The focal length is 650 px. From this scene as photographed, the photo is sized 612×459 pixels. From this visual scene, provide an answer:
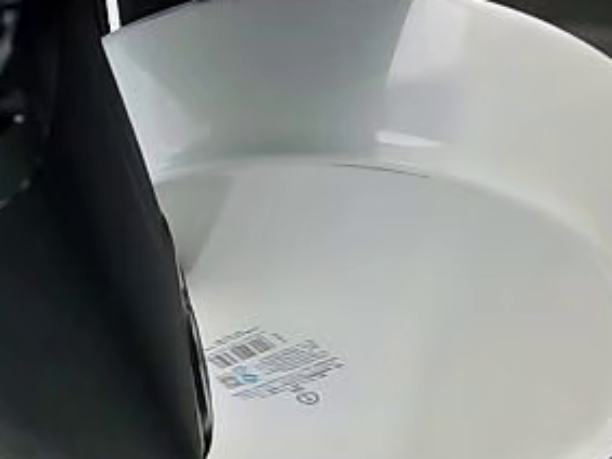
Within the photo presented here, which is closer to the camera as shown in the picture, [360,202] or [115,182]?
[115,182]

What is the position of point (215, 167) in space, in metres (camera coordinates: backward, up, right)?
(-0.094, 0.009, -0.013)

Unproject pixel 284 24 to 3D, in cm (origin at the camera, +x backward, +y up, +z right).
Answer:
(-9.6, 3.1, -0.3)

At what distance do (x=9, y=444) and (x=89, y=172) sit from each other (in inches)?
1.42

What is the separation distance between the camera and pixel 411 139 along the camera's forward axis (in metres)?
0.09

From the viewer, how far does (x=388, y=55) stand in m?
0.10

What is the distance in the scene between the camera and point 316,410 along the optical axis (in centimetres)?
14.4

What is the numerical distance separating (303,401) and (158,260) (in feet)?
0.25

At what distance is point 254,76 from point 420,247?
0.04 metres

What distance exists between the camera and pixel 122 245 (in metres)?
0.07

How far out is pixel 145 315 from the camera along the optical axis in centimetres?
7.1

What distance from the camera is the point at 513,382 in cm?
13.4

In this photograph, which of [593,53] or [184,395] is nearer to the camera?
[184,395]

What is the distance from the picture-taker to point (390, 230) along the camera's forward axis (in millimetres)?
104

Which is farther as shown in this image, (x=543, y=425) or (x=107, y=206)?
(x=543, y=425)

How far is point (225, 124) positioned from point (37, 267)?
1.69 inches

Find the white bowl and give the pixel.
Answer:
(435, 334)

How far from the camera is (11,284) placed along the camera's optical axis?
0.06 m
